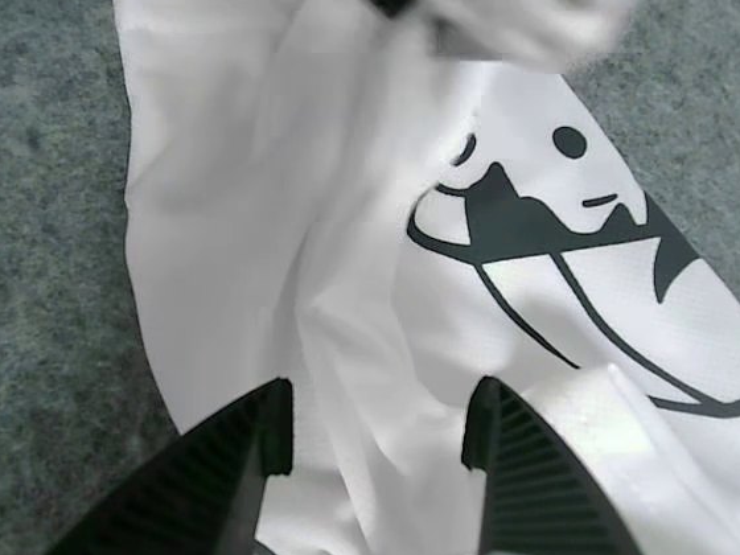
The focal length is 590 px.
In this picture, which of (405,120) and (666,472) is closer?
(666,472)

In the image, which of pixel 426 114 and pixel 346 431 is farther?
pixel 426 114

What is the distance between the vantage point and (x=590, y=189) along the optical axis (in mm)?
169

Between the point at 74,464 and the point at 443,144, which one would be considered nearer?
the point at 74,464

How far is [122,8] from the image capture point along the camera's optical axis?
0.542ft

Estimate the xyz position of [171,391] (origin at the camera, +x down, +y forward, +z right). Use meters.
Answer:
(0.029, 0.148, -0.050)

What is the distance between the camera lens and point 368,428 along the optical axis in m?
0.14

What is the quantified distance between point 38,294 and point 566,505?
131 mm

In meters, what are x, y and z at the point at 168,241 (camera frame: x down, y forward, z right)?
(-0.010, 0.156, -0.053)

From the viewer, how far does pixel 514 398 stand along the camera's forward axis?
4.60 inches

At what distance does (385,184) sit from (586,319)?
0.212 feet

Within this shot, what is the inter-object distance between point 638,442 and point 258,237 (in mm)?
102

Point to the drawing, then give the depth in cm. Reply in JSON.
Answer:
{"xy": [526, 221], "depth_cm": 16.4}

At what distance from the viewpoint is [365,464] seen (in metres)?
0.14

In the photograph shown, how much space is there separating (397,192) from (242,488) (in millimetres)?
92

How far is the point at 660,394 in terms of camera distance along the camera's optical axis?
0.511 feet

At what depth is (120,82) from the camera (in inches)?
6.47

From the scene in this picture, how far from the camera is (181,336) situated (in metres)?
0.15
